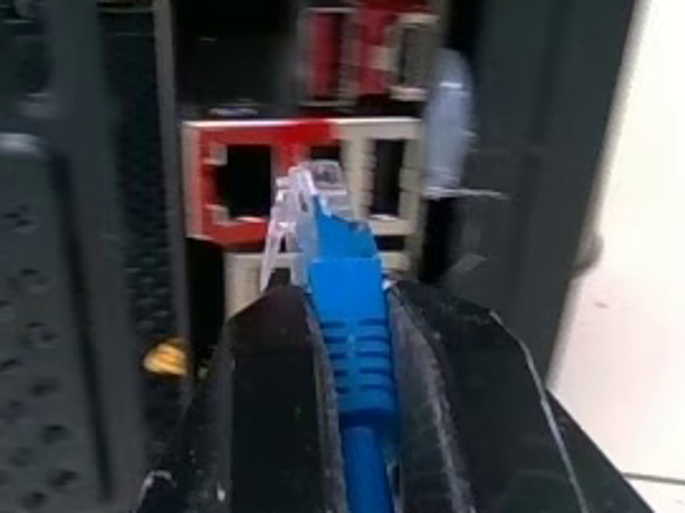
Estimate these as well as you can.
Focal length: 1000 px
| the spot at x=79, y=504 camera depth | 169 mm |
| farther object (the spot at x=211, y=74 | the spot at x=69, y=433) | The spot at x=69, y=433 |
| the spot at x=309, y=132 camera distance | 139 mm |
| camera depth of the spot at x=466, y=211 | 150 mm |
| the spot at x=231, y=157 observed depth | 140 mm |
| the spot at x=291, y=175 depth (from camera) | 138 mm |
